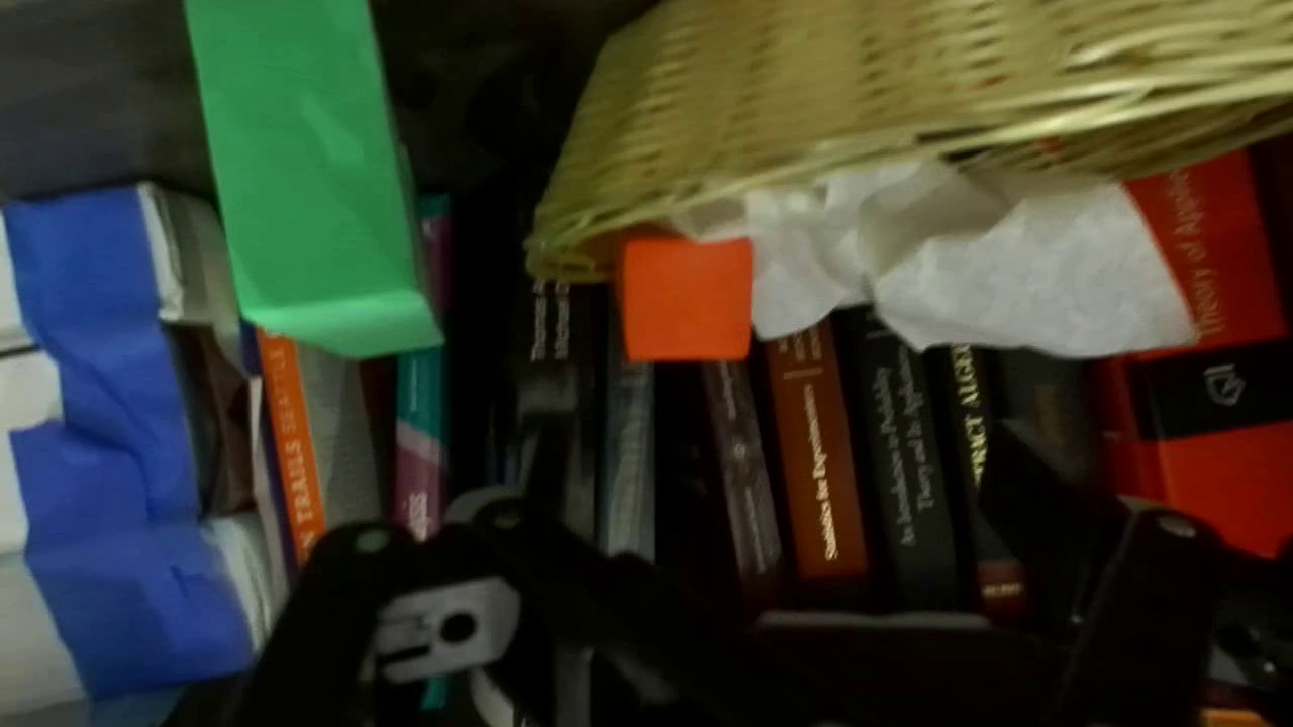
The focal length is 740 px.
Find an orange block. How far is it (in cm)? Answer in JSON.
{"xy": [687, 300], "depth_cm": 20.6}
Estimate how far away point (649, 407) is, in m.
0.309
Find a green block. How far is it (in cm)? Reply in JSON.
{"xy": [312, 183], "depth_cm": 15.5}
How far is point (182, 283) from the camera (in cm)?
25.9
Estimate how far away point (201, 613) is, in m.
0.262
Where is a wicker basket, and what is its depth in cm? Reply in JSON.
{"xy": [860, 112], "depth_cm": 14.7}
